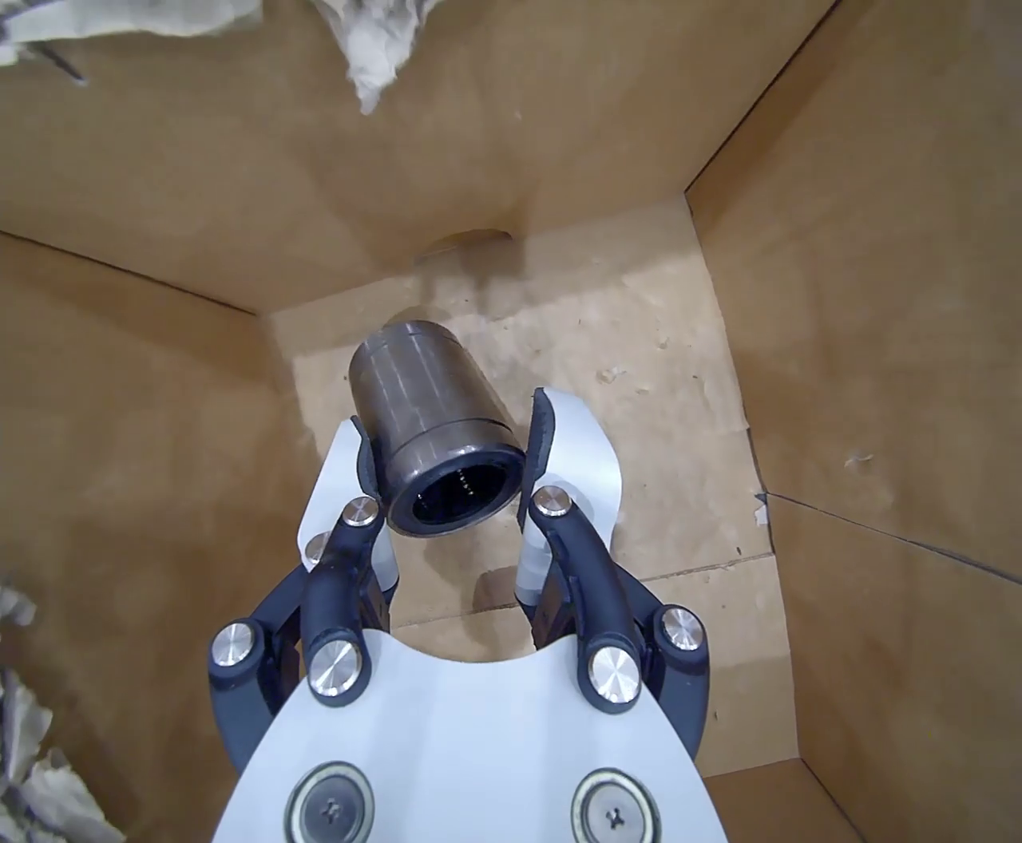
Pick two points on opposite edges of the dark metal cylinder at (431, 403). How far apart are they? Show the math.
Physical span: about 7.5 cm
Endpoints: (408, 321), (466, 526)
Apparent span = sqrt((466 - 408)^2 + (526 - 321)^2) = 213 px
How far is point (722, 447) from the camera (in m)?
0.18
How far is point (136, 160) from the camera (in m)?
0.09
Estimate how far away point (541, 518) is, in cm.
8.5
